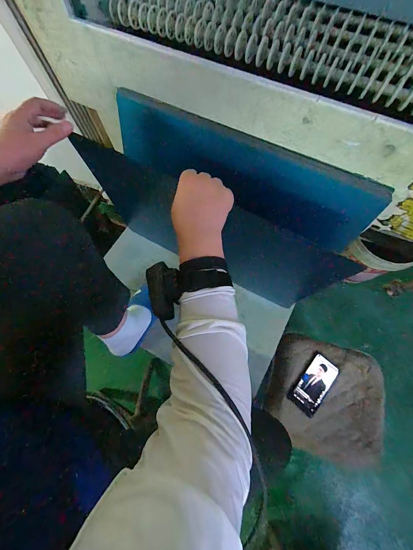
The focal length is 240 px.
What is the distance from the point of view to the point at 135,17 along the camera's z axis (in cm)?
42.1

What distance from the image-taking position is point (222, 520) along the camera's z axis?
0.579 feet

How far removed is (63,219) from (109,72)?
330mm

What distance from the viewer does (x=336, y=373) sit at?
0.74 metres

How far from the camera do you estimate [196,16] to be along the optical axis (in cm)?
39.7

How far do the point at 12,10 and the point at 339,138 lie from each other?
96.8 centimetres

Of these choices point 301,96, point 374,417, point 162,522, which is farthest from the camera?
point 374,417

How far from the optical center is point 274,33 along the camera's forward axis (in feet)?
1.22

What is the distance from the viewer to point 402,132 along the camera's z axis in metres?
0.31

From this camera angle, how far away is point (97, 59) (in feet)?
1.49

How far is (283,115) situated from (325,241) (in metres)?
0.27

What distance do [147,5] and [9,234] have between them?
48.1 cm

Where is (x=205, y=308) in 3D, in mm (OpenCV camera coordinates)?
(-1, 36, 278)

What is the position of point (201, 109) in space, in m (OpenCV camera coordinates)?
(-0.009, -0.323, 0.443)

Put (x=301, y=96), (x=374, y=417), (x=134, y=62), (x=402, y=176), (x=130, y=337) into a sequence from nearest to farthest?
(x=301, y=96) < (x=402, y=176) < (x=134, y=62) < (x=130, y=337) < (x=374, y=417)

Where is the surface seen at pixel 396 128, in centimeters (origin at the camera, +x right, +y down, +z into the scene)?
(25.5, -19.8, 31.2)

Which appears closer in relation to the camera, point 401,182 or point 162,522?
point 162,522

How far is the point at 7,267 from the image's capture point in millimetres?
411

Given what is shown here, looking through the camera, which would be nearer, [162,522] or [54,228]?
[162,522]

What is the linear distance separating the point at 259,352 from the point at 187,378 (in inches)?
19.51

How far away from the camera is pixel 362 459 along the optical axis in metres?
0.69

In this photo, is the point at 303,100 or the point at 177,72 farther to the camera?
the point at 177,72

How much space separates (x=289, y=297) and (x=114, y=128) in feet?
2.29
